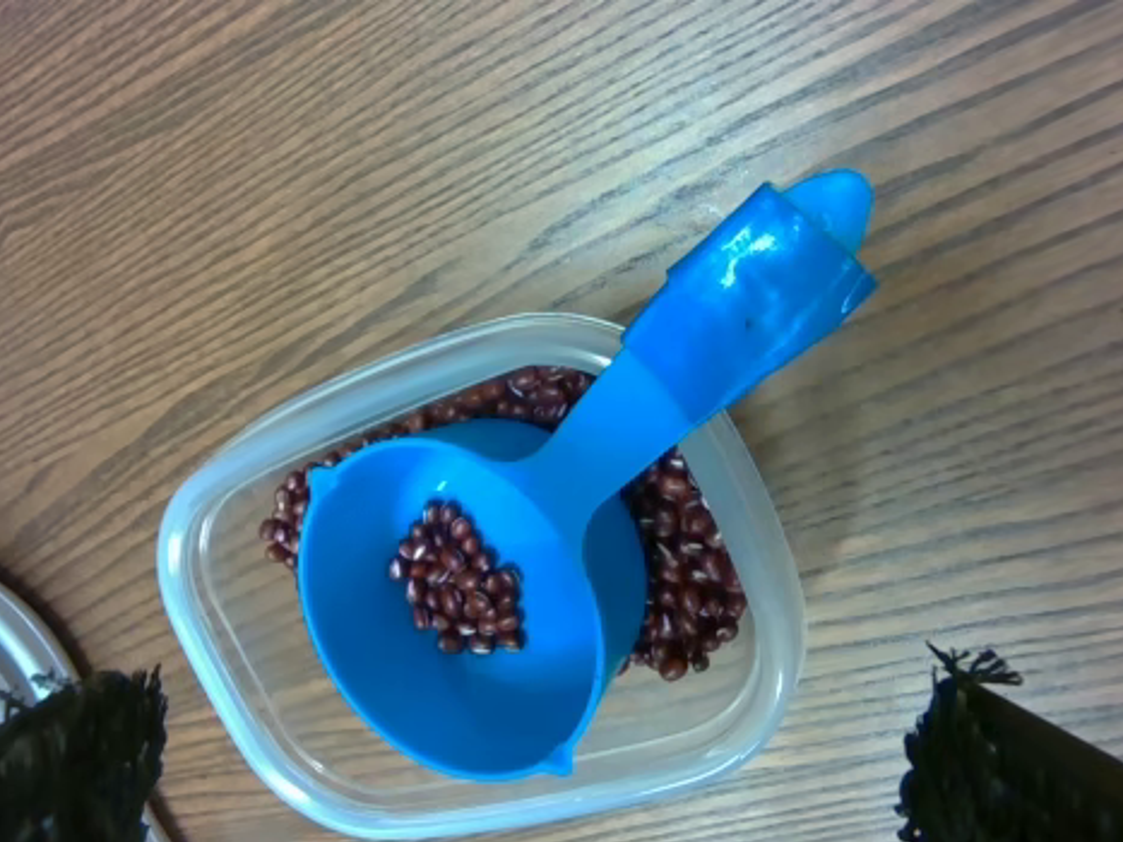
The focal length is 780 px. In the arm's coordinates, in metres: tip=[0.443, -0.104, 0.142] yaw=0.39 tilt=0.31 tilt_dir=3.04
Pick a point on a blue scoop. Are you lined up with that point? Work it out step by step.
Blue scoop: pixel (482, 713)
Going straight down, the gripper lands at: (663, 459)
Gap right in the image ≈ -0.044 m
Gap up in the image ≈ -0.074 m
Image right, in the arm's axes = (cos(yaw), sin(yaw)) = (cos(0.39), sin(0.39)) = (0.925, 0.380)
Image up, in the arm's axes = (-sin(yaw), cos(yaw)) = (-0.380, 0.925)
Move = gap right × image right + gap up × image up = -0.044 × (0.925, 0.380) + (-0.074) × (-0.380, 0.925) = (-0.013, -0.085) m
Target = tip + move = (0.443, -0.104) + (-0.013, -0.085) = (0.430, -0.189) m
Distance to move = √((-0.013)² + (-0.085)²) = 0.086 m
Lined up (within 0.02 m)? 0.086 ≥ 0.02, so no
